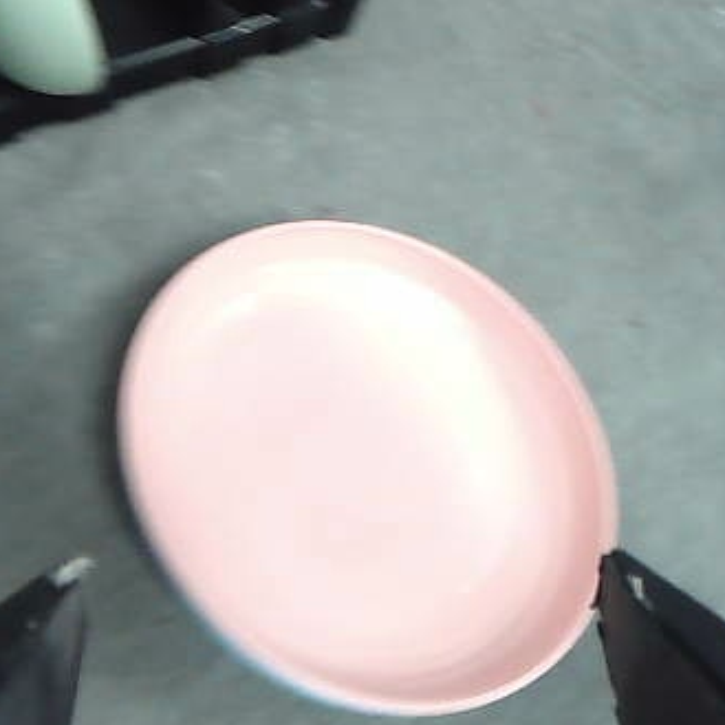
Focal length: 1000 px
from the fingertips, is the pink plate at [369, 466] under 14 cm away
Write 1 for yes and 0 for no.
0
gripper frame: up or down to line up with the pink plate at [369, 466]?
down
